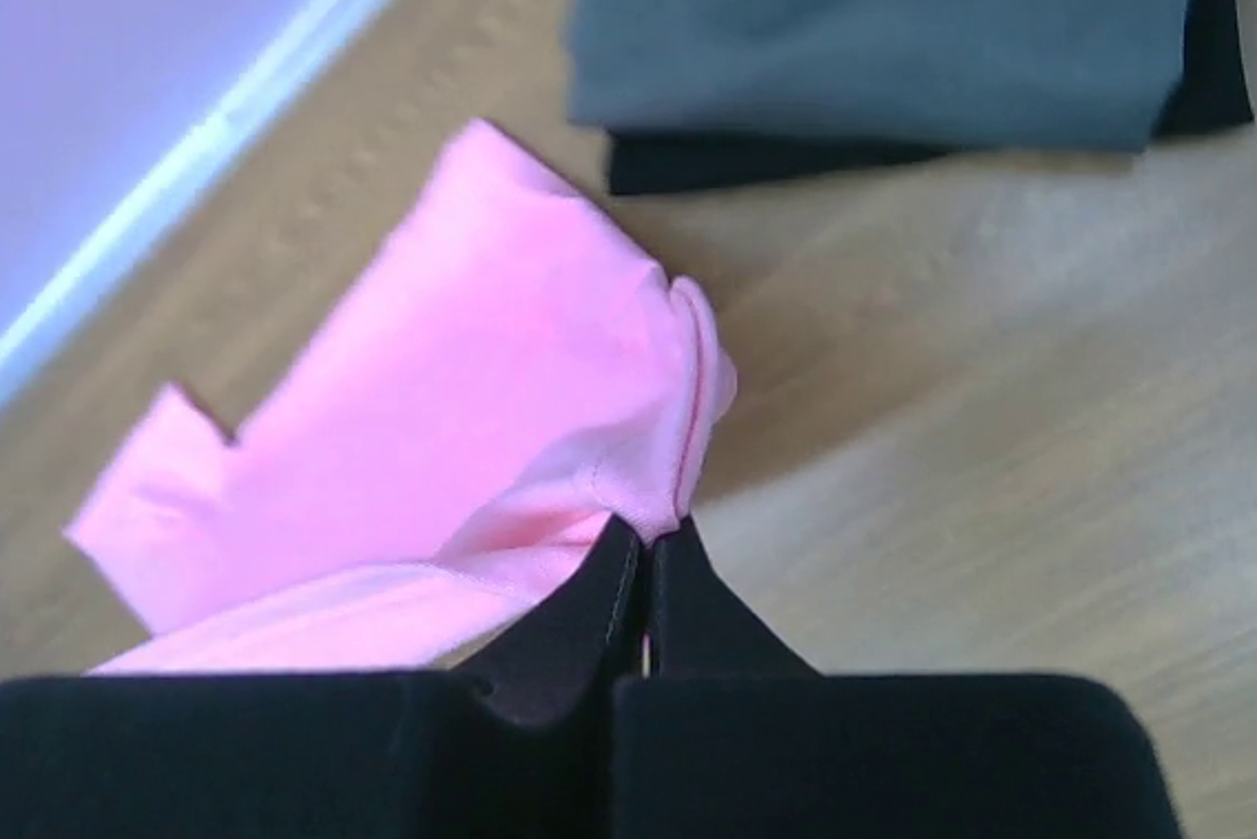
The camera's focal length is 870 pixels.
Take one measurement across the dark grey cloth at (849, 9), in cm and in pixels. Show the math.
Real size: about 24.1 cm
Edges: (576, 9), (1185, 9)
Apparent size = 1185 - 576 = 609 px
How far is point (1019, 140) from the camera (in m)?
0.326
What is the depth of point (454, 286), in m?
0.485
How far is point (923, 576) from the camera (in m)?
0.402
